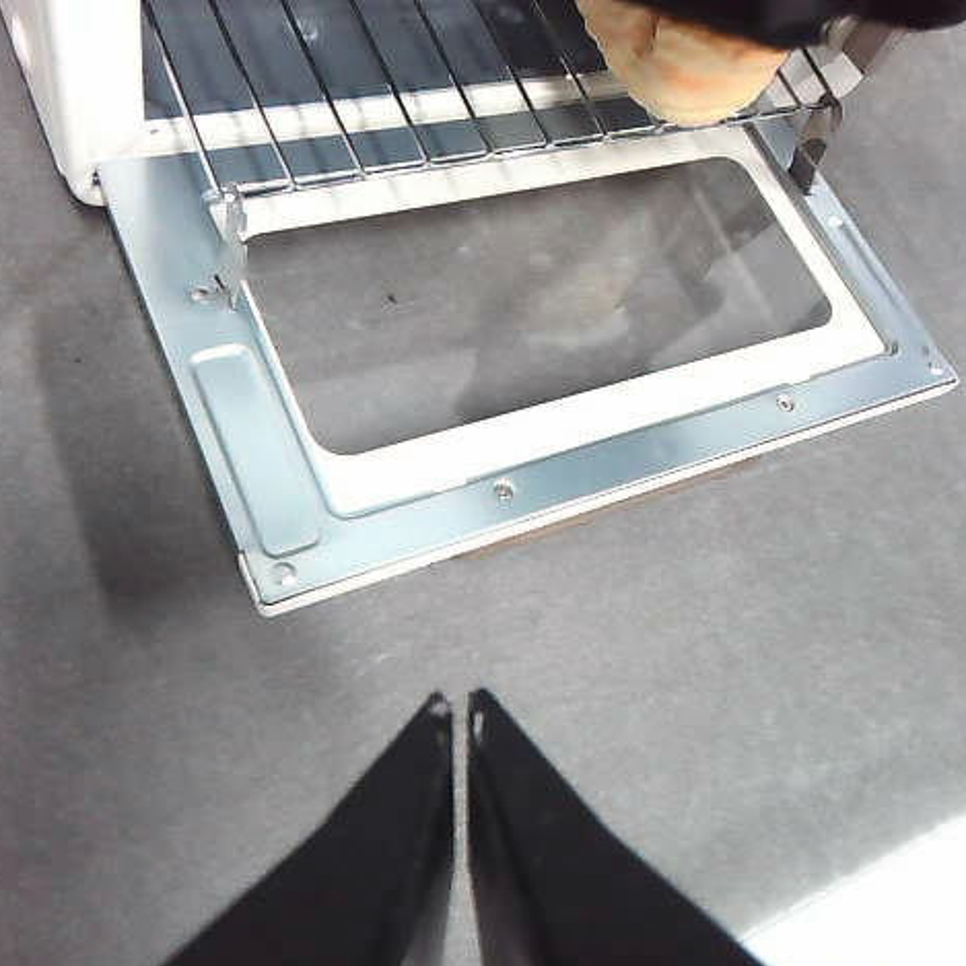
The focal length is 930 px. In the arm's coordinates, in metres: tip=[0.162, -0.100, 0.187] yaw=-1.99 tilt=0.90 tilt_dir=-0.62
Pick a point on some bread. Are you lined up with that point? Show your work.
Bread: at (684, 62)
Going straight down, the gripper lands at: (325, 863)
Error right in the image ~ 0.083 m
Error up in the image ~ 0.223 m
Image right, in the arm's axes = (cos(yaw), sin(yaw)) = (cos(-1.99), sin(-1.99)) = (-0.407, -0.913)
Image up, in the arm's axes = (-sin(yaw), cos(yaw)) = (0.913, -0.407)
Move = error right * image right + error up * image up = 0.083 * (-0.407, -0.913) + 0.223 * (0.913, -0.407) = (0.170, -0.167) m
Target = tip + move = (0.162, -0.100) + (0.170, -0.167) = (0.332, -0.267) m
Distance to move = sqrt(0.170**2 + (-0.167)**2) = 0.238 m
Lined up (within 0.02 m)? 0.238 >= 0.02, so no
